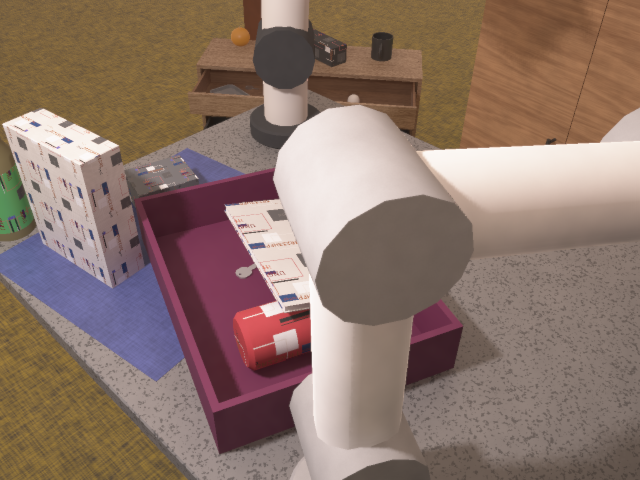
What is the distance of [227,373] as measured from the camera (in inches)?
30.05

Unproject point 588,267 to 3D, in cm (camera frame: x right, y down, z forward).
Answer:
(39.6, 4.1, 93.0)

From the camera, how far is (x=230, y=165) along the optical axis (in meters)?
1.129

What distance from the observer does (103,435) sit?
165.0cm

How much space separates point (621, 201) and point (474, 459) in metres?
0.377

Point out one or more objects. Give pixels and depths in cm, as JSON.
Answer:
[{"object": "box", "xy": [77, 194], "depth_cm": 79.4}]

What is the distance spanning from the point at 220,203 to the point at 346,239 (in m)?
0.663

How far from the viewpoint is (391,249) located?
34.9 cm

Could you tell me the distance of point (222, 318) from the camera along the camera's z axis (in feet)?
2.735

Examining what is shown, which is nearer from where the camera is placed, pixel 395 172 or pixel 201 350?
pixel 395 172

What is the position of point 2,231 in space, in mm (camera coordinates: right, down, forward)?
(-474, -13, 942)

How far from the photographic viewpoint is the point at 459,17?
13.362 ft

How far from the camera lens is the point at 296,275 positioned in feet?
2.533

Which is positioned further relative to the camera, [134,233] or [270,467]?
[134,233]

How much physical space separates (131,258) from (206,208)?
0.472 feet

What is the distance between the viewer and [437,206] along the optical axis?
338 mm

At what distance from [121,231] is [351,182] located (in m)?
0.577

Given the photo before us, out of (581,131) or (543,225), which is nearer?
(543,225)
